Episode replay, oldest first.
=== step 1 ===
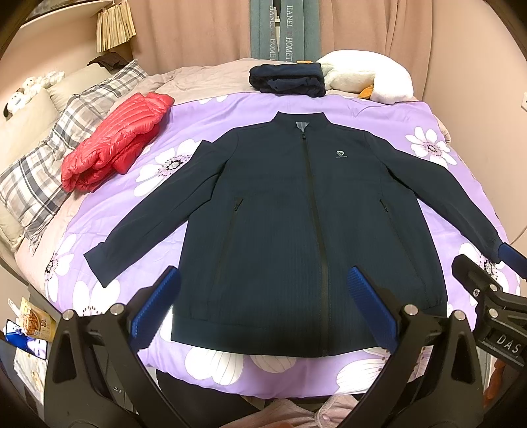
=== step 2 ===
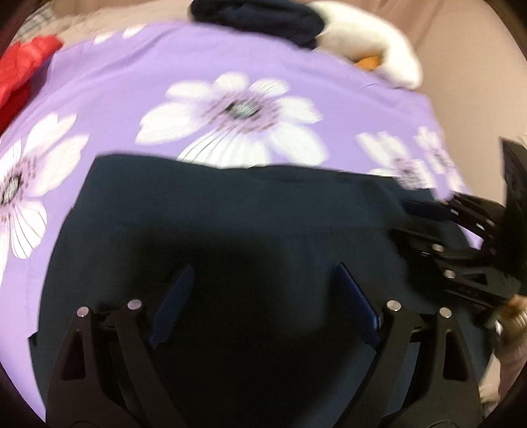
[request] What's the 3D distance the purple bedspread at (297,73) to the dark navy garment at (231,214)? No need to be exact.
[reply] Around 367 mm, point to point.
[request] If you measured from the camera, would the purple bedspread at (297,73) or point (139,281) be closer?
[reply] Point (139,281) is closer.
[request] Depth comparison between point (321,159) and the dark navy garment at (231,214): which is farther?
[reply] Point (321,159) is further.
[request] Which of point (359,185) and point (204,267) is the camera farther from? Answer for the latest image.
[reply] It would be point (359,185).
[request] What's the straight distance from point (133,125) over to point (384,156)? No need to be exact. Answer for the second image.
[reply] Best guess: 364 mm.
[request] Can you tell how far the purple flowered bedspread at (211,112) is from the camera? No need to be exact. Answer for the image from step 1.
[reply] Roughly 710 mm from the viewpoint.
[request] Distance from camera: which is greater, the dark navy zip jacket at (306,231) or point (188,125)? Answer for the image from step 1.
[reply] Point (188,125) is the farther one.
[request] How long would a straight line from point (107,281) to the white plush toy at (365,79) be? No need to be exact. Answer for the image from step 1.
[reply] My estimate is 1087 mm.
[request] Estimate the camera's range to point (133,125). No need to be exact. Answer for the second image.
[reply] Somewhere near 180 mm.
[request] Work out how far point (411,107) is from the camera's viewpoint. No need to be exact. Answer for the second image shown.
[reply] I'd say 464 mm.
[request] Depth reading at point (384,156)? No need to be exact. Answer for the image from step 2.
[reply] Its depth is about 287 mm.
